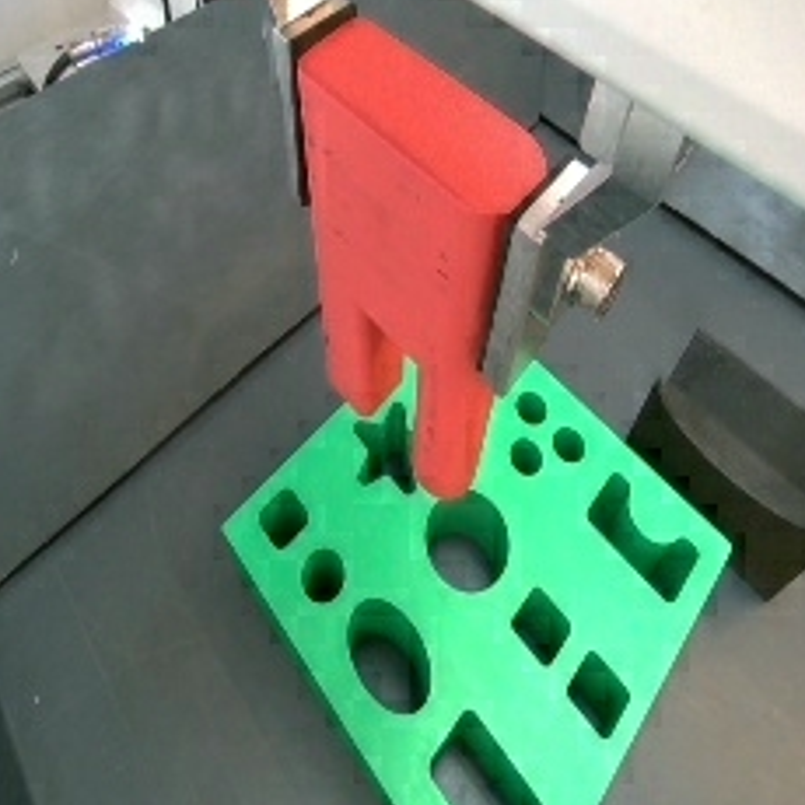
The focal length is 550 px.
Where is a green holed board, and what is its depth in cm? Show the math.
Location: (533, 663)
Edge pixels: (343, 731), (625, 449)
Apparent span = √((625 - 343)² + (731 - 449)²) = 399 px
Real span ≈ 22.7 cm
Depth = focal length × real span / apparent span = 550 × 22.7 / 399 = 31.3 cm
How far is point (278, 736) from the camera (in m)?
0.332
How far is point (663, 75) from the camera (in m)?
0.067
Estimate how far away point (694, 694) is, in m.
0.341
